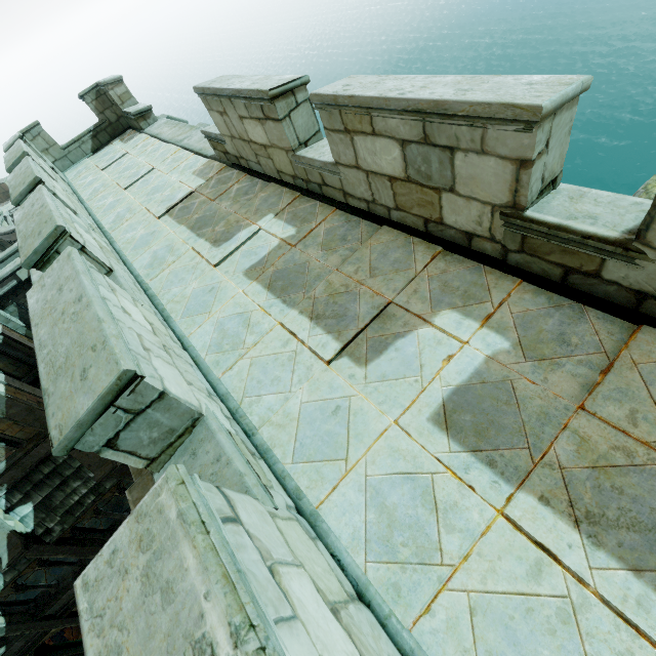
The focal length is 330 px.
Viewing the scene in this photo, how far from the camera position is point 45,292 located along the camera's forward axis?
3004 millimetres

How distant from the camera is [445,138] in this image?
263cm

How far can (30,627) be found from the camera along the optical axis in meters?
11.6

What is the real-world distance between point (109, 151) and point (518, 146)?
12.5 m

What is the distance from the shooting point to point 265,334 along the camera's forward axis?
12.0 ft

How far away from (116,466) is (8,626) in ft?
23.0

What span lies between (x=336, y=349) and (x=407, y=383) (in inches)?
30.1

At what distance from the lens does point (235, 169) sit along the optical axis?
21.2 ft

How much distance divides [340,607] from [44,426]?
474 inches

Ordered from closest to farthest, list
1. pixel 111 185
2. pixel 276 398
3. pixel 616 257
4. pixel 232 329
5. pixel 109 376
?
pixel 109 376
pixel 616 257
pixel 276 398
pixel 232 329
pixel 111 185

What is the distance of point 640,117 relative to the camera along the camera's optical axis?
43.8 meters

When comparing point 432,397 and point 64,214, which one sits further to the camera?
point 64,214

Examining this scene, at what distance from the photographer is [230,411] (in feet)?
10.4

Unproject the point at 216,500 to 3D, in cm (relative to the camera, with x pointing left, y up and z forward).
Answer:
(50, -78, 148)

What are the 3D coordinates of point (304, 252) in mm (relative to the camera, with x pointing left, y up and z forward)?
(299, 975, 4246)

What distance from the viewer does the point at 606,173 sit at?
45.1 metres

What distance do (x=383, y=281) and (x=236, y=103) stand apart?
3565 millimetres

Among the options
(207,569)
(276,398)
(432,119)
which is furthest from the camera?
(276,398)

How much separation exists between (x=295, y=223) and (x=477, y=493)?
12.7 feet

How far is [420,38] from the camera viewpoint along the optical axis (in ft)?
258

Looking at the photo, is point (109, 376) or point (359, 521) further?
point (359, 521)

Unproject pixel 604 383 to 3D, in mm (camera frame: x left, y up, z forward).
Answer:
(-1923, -389, 2283)

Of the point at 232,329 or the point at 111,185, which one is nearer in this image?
the point at 232,329
